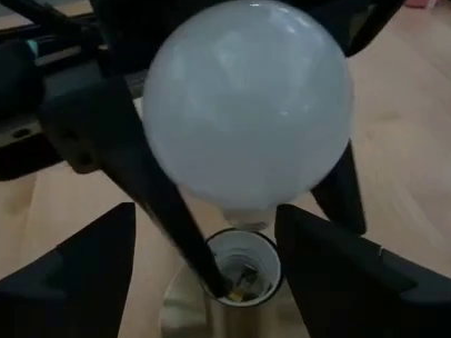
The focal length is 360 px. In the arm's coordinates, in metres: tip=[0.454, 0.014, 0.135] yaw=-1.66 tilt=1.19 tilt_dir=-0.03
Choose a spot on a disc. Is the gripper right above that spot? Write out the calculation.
Disc: pixel (188, 335)
Where the gripper would land: (212, 249)
Error right in the picture ≈ -0.024 m
Error up in the picture ≈ 0.019 m, after correcting for the viewing angle (in raw pixels, the point is below the landing spot)
Picture right, in the arm's axes = (cos(yaw), sin(yaw)) = (cos(-1.66), sin(-1.66)) = (-0.089, -0.996)
Picture up, in the arm's axes = (-sin(yaw), cos(yaw)) = (0.996, -0.089)
Move = error right × picture right + error up × picture up = -0.024 × (-0.089, -0.996) + 0.019 × (0.996, -0.089) = (0.021, 0.022) m
New position = tip + move = (0.454, 0.014) + (0.021, 0.022) = (0.475, 0.036) m
Length of the move = √(0.021² + 0.022²) = 0.030 m
Lined up (within 0.02 m)? 0.030 ≥ 0.02, so no
